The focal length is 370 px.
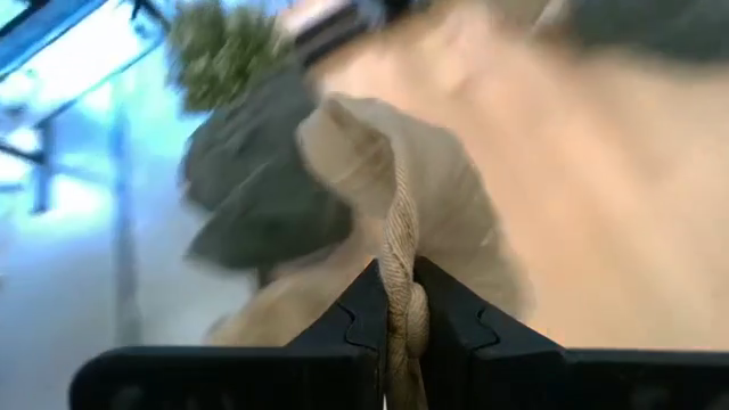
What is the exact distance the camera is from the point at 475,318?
67 millimetres

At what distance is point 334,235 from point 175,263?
166.5 cm

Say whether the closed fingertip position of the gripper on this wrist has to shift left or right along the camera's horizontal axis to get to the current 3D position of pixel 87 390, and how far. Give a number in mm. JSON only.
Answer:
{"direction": "left", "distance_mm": 38}

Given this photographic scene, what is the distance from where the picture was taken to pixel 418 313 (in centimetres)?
8.0

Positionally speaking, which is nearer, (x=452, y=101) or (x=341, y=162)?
(x=341, y=162)

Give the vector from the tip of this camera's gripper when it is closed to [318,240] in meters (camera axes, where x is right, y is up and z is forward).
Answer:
(-0.059, -0.013, 0.258)

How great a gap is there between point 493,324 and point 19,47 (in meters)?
4.00

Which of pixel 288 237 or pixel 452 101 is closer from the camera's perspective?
pixel 288 237

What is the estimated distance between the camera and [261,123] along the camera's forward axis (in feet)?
1.30

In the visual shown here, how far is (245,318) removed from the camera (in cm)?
31.3

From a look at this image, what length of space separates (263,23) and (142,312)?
5.617 feet

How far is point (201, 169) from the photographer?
39.8cm

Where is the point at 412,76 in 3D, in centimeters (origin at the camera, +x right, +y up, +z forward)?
(6.9, 20.4, 56.9)

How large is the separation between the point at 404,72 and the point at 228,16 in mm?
263

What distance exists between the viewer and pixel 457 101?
529 mm

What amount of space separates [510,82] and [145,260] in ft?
6.30

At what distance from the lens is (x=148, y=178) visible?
2.04 m

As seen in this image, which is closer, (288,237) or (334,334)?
(334,334)

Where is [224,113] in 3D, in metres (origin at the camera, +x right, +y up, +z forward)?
(-0.162, 0.108, 0.416)

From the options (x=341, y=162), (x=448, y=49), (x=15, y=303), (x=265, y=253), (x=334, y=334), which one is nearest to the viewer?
(x=334, y=334)

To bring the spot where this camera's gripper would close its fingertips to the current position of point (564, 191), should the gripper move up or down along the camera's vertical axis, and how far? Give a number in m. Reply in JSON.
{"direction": "up", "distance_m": 0.039}

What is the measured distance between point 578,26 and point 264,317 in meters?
0.51

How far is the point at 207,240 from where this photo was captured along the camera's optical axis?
0.33 metres

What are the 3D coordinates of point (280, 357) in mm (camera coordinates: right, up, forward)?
(-8, -14, 35)

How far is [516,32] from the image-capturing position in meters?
0.53

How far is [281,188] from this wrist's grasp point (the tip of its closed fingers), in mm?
250

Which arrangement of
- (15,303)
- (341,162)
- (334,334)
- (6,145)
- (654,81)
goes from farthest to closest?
(6,145) > (15,303) > (654,81) > (341,162) > (334,334)
